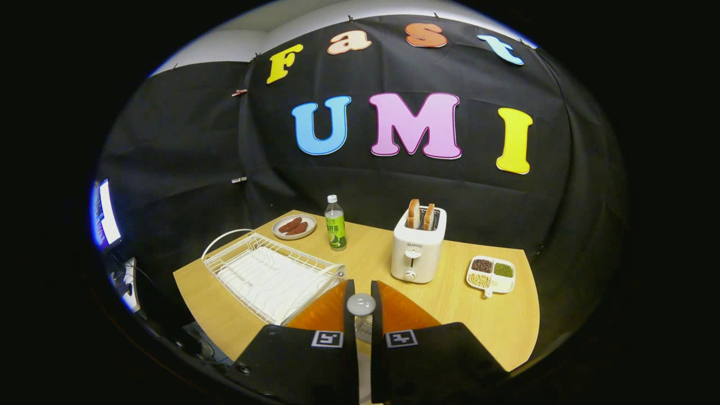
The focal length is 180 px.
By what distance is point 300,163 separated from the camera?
82.7 centimetres

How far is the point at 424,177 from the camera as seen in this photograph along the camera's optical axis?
2.159 feet

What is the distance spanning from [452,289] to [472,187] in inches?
17.10

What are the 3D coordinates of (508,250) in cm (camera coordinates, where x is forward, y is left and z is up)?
(50.2, -52.2, -16.9)

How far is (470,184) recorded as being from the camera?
1.983ft

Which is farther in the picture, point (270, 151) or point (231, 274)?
point (270, 151)

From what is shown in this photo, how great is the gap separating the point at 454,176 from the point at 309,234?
2.000ft

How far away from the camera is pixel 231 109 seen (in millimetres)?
737

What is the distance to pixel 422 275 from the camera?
0.415 metres

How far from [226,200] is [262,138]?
460 mm

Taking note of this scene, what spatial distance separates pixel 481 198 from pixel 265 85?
132.3 cm

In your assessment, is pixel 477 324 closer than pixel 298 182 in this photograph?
Yes

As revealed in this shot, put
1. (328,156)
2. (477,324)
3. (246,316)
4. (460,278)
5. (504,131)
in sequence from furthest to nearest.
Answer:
(328,156), (504,131), (460,278), (246,316), (477,324)

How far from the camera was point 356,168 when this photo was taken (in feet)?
2.423

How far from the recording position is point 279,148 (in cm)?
84.2

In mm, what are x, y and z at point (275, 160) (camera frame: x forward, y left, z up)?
(879, 480, 306)

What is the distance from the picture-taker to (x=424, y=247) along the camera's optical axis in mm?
381
